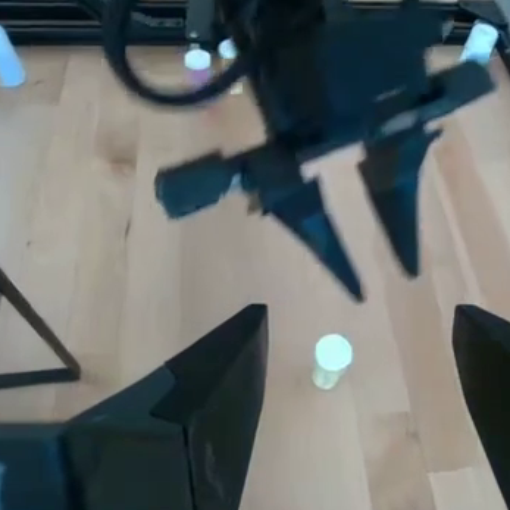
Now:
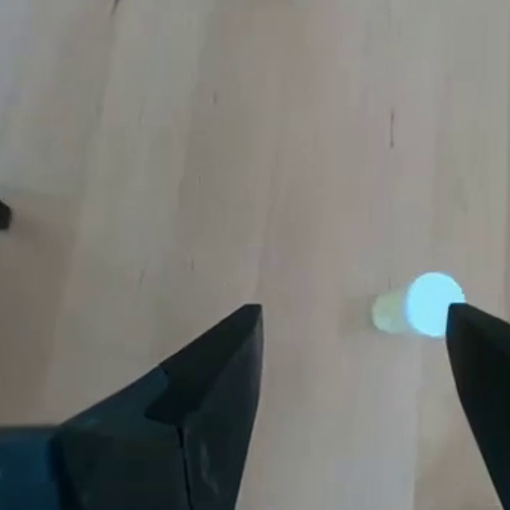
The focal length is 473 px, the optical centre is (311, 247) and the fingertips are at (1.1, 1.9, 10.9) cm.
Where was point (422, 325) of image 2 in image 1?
[330, 365]
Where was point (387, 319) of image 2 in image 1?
[320, 378]
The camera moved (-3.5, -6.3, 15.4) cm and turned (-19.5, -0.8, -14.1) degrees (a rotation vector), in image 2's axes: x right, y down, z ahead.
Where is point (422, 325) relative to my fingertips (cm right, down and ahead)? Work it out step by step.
Same point in image 1: (330, 365)
Lens distortion: small
Without the rotation = (330, 365) rotated by (19.5, 0.8, 14.1) degrees = (327, 205)
Parallax in y = 205 − 325 = -120 px
Pixels from centre = 205 − 247 = -42 px
Depth = (focal length × move down − pixels from centre × move ahead) ÷ parallax = (473 × (-6.3) − (-42) × 15.4) ÷ (-120) = (-2979.9 − (-646.8)) ÷ (-120) = -2333.1 ÷ (-120) = 19.4 cm
Right of the camera = (x − centre x) × depth ÷ focal length = (422 − 311) × 19.4 ÷ 473 = 4.6 cm
Down from the camera = (y − centre y) × depth ÷ focal length = (325 − 247) × 19.4 ÷ 473 = 3.2 cm
From the fingertips = (right, down, depth) − fingertips = (4.6, 3.2, 19.4) − (1.1, 1.9, 10.9) = (3.5, 1.3, 8.5) cm
Between the fingers? no
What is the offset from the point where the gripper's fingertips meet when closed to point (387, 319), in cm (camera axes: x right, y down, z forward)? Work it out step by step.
Same point in image 1: (320, 378)
Lens distortion: small
Without the rotation = (320, 378) rotated by (19.5, 0.8, 14.1) degrees = (315, 214)
Parallax in y = 214 − 319 = -105 px
Pixels from centre = 214 − 247 = -33 px
Depth = (focal length × move down − pixels from centre × move ahead) ÷ parallax = (473 × (-6.3) − (-33) × 15.4) ÷ (-105) = (-2979.9 − (-508.2)) ÷ (-105) = -2471.7 ÷ (-105) = 23.5 cm
Right of the camera = (x − centre x) × depth ÷ focal length = (387 − 311) × 23.5 ÷ 473 = 3.8 cm
Down from the camera = (y − centre y) × depth ÷ focal length = (319 − 247) × 23.5 ÷ 473 = 3.6 cm
From the fingertips = (right, down, depth) − fingertips = (3.8, 3.6, 23.5) − (1.1, 1.9, 10.9) = (2.7, 1.7, 12.6) cm
Between the fingers? no
